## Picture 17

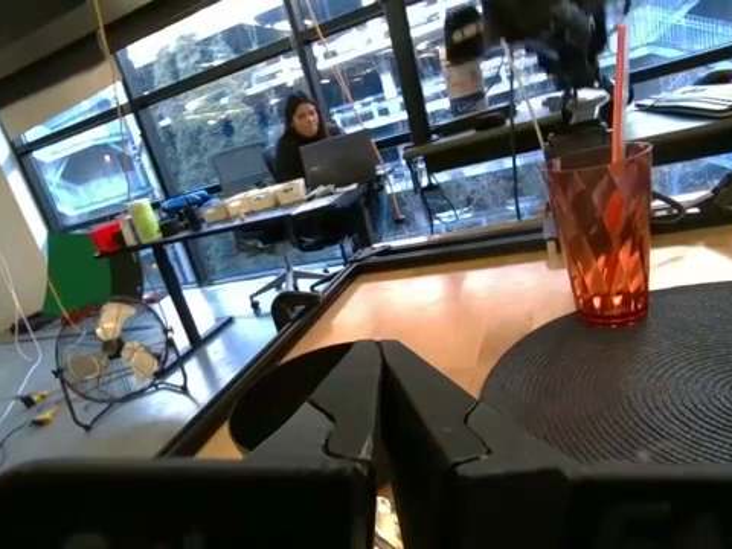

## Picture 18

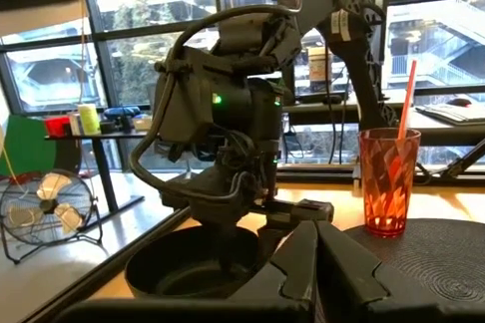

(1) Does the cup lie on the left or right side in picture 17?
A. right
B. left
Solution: A
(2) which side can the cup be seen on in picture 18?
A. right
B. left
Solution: A
